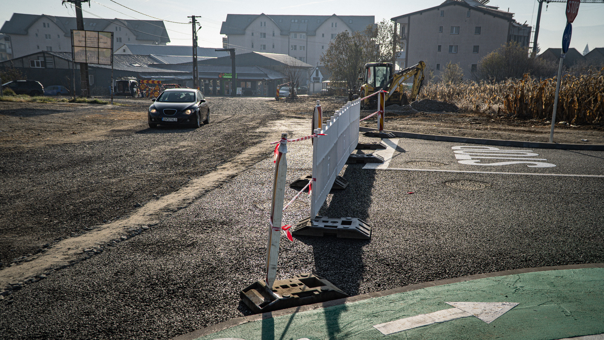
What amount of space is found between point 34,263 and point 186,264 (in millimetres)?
1495

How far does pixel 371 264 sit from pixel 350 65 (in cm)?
4850

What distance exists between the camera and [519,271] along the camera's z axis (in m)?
3.52

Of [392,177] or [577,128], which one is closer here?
[392,177]

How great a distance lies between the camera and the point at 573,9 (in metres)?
9.43

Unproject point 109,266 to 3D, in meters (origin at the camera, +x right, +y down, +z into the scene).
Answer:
(-1.83, 0.92, 3.61)

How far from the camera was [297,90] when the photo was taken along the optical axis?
67062 mm

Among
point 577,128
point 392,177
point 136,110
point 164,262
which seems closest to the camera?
point 164,262

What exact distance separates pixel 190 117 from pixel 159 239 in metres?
11.0

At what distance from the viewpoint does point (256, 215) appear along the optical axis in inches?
201

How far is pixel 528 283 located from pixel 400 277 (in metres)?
1.07

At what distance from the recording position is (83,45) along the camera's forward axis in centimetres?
2961

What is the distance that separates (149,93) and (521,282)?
5101 cm

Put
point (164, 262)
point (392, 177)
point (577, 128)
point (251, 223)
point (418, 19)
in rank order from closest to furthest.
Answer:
point (164, 262), point (251, 223), point (392, 177), point (577, 128), point (418, 19)

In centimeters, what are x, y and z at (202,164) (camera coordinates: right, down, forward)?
(-219, -11, 836)

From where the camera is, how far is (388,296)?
3.07 metres

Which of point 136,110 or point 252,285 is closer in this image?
point 252,285

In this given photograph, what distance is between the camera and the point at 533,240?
14.0 feet

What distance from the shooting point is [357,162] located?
27.9ft

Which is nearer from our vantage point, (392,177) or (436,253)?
(436,253)

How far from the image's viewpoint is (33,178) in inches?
272

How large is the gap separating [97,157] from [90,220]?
4664 millimetres

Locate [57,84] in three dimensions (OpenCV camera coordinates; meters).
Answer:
(-31.65, -11.01, 49.25)
